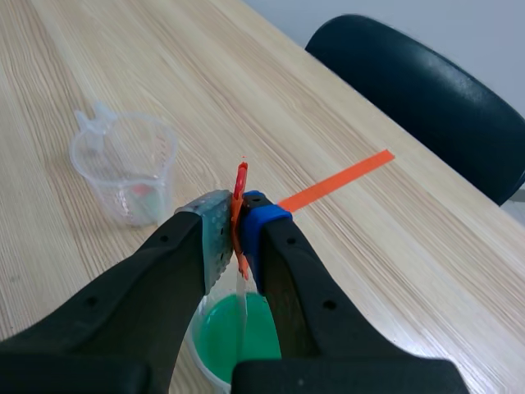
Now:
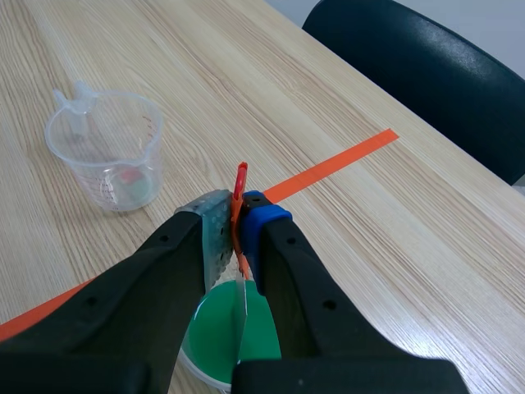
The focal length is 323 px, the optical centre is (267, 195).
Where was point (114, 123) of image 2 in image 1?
[130, 141]
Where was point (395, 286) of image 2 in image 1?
[389, 299]
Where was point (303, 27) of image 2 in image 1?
[306, 48]
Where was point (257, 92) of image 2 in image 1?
[262, 111]
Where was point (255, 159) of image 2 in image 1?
[260, 177]
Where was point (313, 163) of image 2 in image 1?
[314, 182]
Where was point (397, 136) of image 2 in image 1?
[393, 157]
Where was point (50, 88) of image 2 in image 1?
[66, 103]
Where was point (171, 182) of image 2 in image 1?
[180, 197]
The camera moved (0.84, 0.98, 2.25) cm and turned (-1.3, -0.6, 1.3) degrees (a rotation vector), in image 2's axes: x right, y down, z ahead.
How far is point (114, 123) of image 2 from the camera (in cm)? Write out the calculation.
Same point in image 1: (130, 141)
Lens distortion: small
Without the rotation = (130, 141) rotated by (1.3, 0.6, -1.3) degrees = (132, 137)
Disparity in x = 132 - 114 = 18 px
Pixels from centre = 132 - 267 = -135 px
Depth = (focal length * move right - pixels from centre * move ahead) / disparity = (323 * 0.84 - (-135) * 2.25) / 18 = (271.32 - (-303.75)) / 18 = 575.07 / 18 = 31.9 cm
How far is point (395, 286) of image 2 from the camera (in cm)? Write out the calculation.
Same point in image 1: (389, 299)
Lens distortion: small
Without the rotation = (389, 299) rotated by (1.3, 0.6, -1.3) degrees = (394, 289)
Disparity in y = 289 - 286 = 3 px, too small to triangulate
Depth ≈ 30.5 cm
